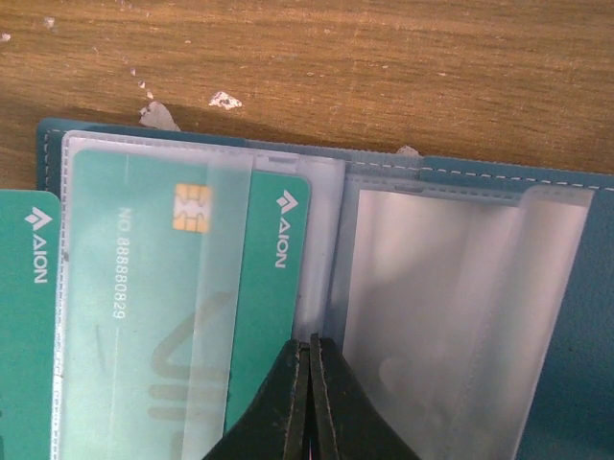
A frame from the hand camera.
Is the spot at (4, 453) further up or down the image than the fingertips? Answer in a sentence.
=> The spot at (4, 453) is further down in the image.
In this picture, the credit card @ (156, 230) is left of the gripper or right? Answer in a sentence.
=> In the photo, the credit card @ (156, 230) is found to the left of the gripper.
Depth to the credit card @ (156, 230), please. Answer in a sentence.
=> The range from the camera to the credit card @ (156, 230) is 0.086 metres.
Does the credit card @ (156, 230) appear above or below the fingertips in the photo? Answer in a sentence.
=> The credit card @ (156, 230) appears above the fingertips in the photo.
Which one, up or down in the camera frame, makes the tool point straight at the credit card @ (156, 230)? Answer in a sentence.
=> In the camera picture, the vertical way to aim at the credit card @ (156, 230) is up.
